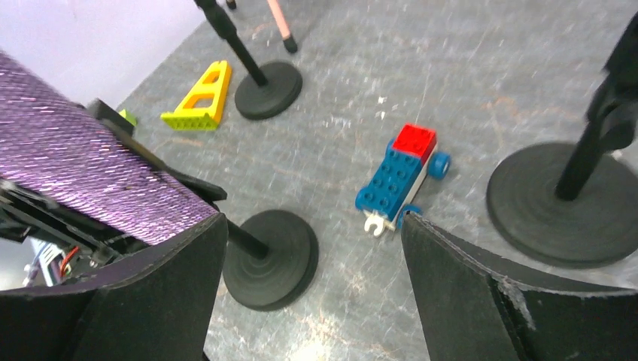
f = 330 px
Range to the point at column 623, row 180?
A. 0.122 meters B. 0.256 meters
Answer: B.
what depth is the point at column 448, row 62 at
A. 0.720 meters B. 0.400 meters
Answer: B.
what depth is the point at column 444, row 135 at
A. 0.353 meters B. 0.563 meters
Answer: A.
